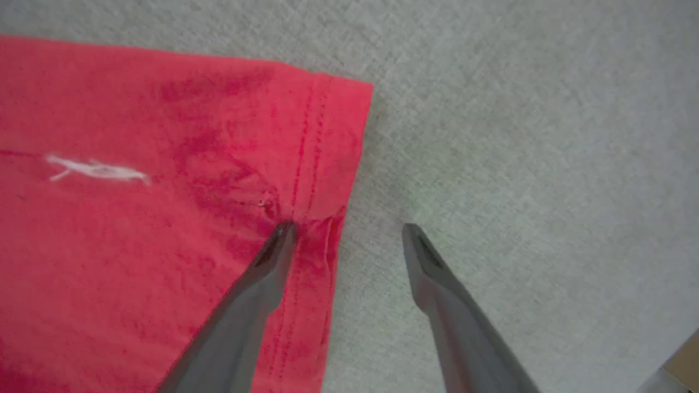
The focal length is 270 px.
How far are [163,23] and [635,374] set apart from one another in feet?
1.175

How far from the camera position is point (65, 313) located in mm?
94

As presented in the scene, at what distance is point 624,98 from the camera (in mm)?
110

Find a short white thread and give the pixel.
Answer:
(95, 170)

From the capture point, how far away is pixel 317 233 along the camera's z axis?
98 millimetres

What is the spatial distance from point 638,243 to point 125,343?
251mm

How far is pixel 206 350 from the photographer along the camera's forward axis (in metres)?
0.057

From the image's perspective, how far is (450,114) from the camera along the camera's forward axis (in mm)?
95

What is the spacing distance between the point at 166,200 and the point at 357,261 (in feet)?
0.235

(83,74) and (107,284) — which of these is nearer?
(83,74)

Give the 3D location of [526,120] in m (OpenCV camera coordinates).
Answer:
(0.069, -0.029, 0.102)

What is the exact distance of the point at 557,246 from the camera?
12.5 cm

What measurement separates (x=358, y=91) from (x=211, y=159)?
51 mm

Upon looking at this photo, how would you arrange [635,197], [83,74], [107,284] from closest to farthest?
[83,74] → [107,284] → [635,197]

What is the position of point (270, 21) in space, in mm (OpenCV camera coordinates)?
(-23, -51, 77)

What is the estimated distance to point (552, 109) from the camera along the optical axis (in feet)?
0.339

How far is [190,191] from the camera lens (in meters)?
0.088

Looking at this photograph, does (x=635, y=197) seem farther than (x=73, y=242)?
Yes
